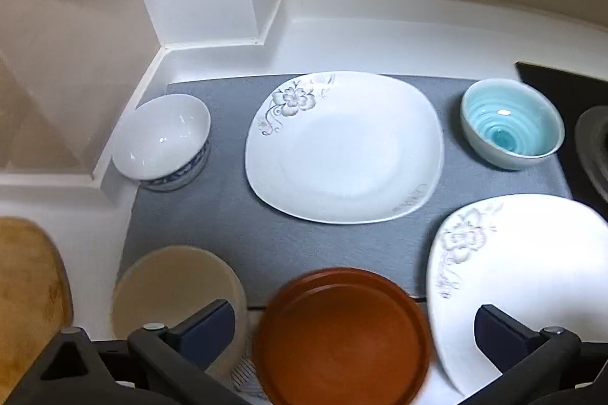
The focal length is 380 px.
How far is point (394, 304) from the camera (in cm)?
32.4
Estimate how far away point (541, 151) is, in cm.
39.6
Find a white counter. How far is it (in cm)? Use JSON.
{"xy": [359, 38], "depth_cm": 52.3}
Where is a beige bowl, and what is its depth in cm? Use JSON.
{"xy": [176, 287], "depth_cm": 30.5}
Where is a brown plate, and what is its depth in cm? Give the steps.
Position in the image: (344, 338)
Endpoints: (252, 338), (432, 338)
Apparent size = 432 − 252 = 180 px
True size ≈ 15.2 cm
Distance from the camera = focal length × true size ÷ apparent size = 380 × 15.2 ÷ 180 = 32.1 cm
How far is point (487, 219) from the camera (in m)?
0.354
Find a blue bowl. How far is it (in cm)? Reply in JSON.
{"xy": [512, 130], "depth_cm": 43.2}
